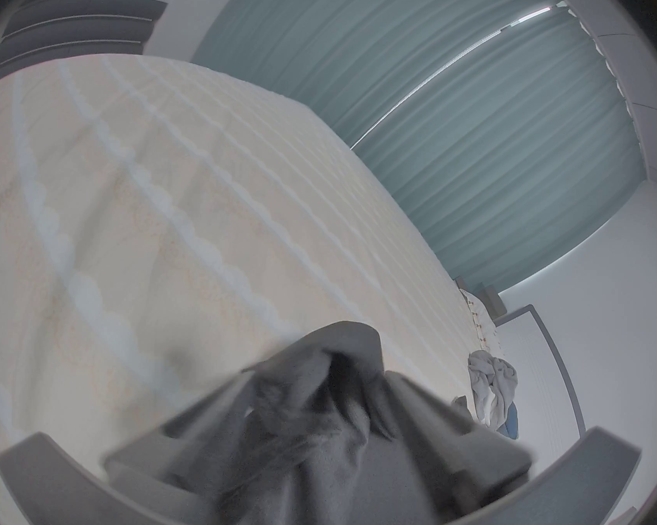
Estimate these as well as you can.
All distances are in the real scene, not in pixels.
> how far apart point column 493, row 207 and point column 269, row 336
approx. 166.8 cm
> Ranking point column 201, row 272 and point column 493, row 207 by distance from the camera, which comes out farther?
point column 493, row 207
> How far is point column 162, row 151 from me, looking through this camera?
approx. 13.3 cm
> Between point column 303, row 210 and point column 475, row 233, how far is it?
approx. 155.8 cm
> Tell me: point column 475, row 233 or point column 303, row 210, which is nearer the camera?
point column 303, row 210
